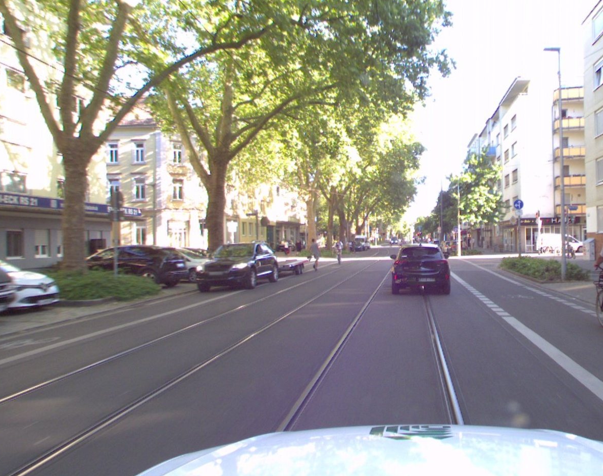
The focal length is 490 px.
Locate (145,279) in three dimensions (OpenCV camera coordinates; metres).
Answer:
(-4.92, 1.37, 17.97)

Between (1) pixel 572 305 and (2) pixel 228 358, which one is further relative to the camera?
(1) pixel 572 305

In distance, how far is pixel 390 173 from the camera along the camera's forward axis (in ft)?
204

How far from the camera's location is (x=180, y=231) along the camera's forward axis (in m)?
50.6

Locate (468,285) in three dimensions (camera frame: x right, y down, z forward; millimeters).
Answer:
(5786, 1635, 16244)

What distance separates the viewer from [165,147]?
50.2 meters

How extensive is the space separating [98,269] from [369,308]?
9.89 meters

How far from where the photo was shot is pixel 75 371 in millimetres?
6850

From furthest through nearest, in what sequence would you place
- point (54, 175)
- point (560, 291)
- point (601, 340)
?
point (54, 175)
point (560, 291)
point (601, 340)

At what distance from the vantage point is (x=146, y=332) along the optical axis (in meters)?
9.68

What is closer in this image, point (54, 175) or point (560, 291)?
point (560, 291)

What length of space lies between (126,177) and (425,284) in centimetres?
4278

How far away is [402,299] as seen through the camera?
40.9 feet

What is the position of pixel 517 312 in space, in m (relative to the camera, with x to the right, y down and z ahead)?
(4.68, 1.60, 9.96)

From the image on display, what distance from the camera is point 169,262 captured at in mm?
19053

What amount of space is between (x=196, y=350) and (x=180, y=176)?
148 ft

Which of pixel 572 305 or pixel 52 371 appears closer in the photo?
pixel 52 371

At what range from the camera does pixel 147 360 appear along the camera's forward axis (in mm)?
7182

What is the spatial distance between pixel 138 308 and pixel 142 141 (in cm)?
3876

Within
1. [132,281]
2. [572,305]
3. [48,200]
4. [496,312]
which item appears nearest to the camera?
[496,312]

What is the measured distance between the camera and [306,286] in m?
17.8

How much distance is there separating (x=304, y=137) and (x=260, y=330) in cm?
2401

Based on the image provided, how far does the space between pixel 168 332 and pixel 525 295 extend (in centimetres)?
940
